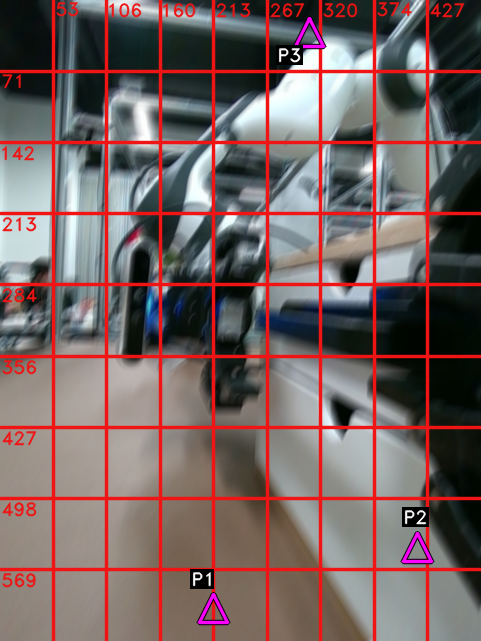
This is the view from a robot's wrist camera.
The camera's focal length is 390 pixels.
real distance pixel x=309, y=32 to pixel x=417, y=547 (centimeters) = 174.4
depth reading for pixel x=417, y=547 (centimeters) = 16.1
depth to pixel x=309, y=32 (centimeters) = 144.6
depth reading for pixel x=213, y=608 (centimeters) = 22.7
